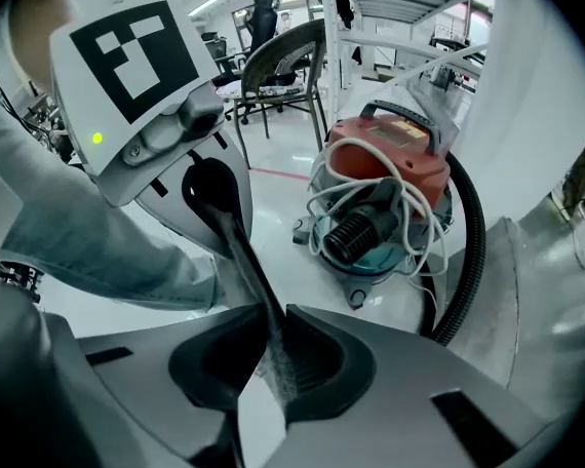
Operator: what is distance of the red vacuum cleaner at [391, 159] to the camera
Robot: 163 mm.
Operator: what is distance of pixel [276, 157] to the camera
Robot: 858 mm.
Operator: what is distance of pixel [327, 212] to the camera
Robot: 236 mm.
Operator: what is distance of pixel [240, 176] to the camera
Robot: 136 mm.
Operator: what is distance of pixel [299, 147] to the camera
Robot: 892 mm.
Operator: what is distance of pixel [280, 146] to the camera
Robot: 917 mm.
